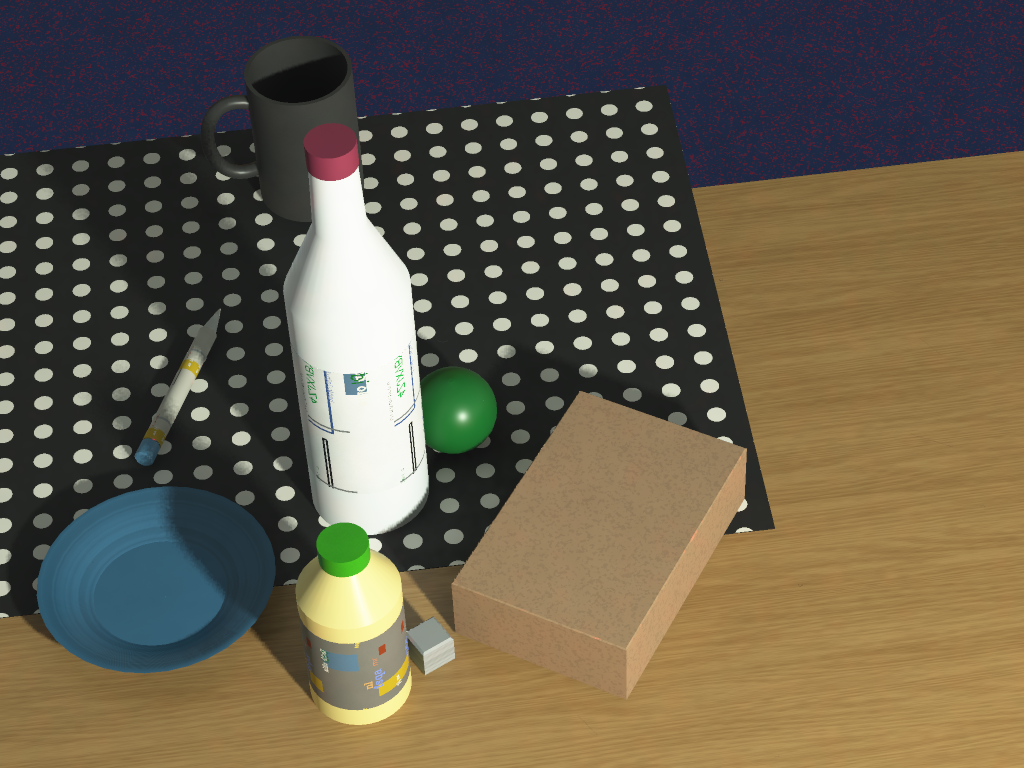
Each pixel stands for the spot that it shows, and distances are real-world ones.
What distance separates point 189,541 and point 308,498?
83 millimetres

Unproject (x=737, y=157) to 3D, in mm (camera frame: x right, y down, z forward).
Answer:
(246, -247, 2838)

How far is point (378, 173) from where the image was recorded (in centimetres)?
189.2

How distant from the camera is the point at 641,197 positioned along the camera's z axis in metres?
1.864

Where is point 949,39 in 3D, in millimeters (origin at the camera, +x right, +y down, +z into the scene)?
(498, -392, 2961)

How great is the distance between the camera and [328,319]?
1.521 metres

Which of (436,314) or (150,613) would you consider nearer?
(150,613)

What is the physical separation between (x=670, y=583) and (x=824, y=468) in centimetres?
17.0

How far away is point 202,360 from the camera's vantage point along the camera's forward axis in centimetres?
175.8

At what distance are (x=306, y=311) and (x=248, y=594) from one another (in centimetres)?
19.8

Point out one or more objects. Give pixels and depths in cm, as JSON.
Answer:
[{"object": "block", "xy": [430, 645], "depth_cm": 157.0}, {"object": "mug", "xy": [284, 120], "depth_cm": 179.0}]

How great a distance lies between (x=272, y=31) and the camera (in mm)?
3014

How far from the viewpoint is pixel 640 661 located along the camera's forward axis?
1563 millimetres

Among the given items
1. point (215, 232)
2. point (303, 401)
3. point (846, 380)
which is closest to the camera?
point (303, 401)

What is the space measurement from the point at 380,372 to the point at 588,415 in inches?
6.45

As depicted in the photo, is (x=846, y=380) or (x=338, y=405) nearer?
(x=338, y=405)

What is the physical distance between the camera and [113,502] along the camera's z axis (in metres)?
1.659

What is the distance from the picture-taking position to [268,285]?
181.6cm
